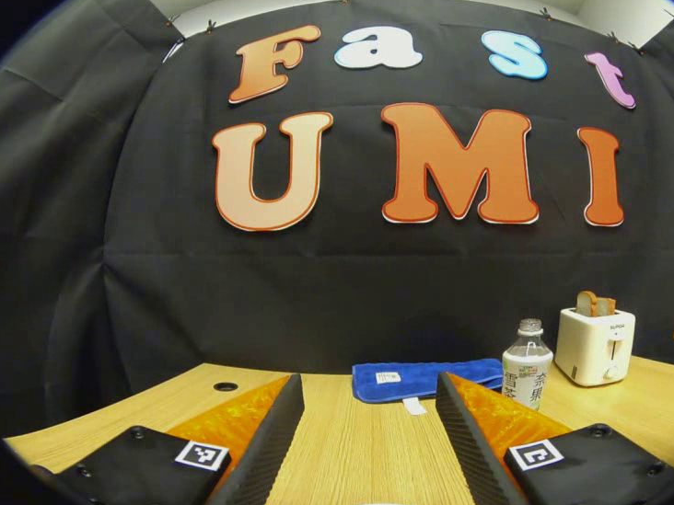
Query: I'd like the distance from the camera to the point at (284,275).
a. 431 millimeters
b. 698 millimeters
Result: b
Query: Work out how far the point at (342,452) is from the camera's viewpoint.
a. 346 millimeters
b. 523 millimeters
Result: a
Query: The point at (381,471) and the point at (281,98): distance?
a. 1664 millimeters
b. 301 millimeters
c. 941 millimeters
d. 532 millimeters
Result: c
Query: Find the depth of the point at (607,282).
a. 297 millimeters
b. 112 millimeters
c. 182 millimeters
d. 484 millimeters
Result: d
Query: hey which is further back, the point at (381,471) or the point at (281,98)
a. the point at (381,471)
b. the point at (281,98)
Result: b
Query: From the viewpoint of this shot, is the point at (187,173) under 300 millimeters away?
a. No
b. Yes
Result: a
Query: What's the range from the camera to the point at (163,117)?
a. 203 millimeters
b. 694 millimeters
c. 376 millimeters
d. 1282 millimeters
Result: b
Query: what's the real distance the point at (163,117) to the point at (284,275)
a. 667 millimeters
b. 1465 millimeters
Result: a
